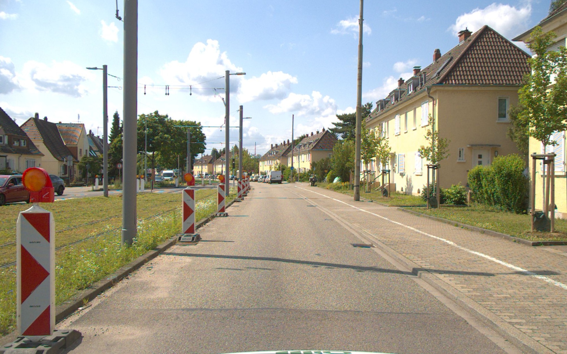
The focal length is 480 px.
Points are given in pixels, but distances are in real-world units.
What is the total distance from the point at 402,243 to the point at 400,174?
26.3 meters

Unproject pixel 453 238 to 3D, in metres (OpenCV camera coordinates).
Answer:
(3.82, 1.42, 11.00)

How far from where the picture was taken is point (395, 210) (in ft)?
64.6

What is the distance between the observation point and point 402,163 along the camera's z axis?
1369 inches

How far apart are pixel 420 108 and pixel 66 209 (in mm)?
21554

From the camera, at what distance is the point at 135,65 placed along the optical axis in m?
9.59

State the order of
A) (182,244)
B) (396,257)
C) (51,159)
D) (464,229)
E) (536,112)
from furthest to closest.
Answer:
(51,159), (464,229), (536,112), (182,244), (396,257)

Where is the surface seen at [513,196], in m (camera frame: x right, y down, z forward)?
(8.46, 0.82, 17.86)

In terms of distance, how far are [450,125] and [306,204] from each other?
398 inches

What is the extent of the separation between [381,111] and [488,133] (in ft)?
57.3

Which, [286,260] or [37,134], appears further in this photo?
[37,134]

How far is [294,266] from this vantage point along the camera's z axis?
7.72 m

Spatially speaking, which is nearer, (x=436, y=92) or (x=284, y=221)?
(x=284, y=221)

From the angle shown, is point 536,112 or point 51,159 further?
point 51,159

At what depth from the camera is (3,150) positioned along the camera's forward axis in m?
53.9

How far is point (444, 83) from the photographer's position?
27197 millimetres

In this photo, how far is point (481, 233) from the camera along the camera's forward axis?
12184mm

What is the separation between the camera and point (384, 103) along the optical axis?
147 ft

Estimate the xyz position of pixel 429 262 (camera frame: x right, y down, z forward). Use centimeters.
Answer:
(240, 142, 808)

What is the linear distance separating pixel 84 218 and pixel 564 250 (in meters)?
15.0

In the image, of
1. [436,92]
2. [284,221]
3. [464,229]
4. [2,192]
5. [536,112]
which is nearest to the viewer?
[536,112]

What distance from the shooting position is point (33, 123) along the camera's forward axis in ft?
229

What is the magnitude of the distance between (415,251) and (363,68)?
1966 centimetres
